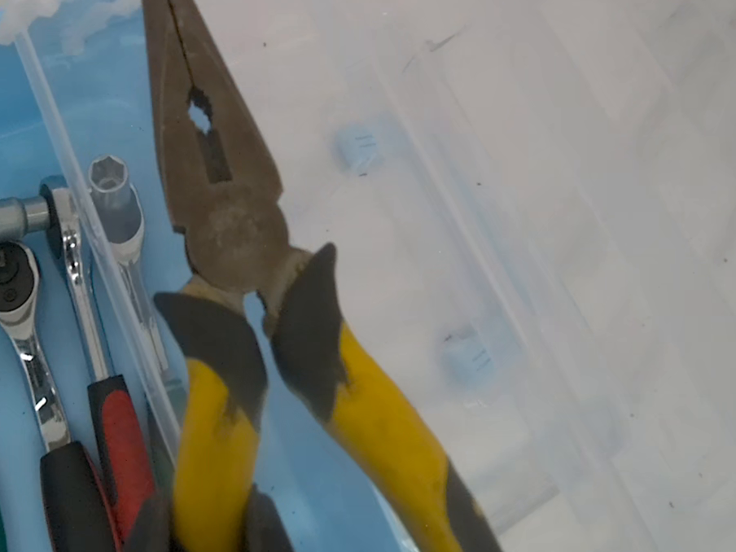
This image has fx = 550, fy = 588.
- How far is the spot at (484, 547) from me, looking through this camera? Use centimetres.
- 10.0 centimetres
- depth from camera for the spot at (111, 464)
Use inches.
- 7.8 inches
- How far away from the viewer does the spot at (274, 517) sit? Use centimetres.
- 8.8 centimetres
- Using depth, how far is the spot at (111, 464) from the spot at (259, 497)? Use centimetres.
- 13.5 centimetres
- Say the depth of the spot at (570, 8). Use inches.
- 15.2 inches
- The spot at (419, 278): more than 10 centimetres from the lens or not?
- yep
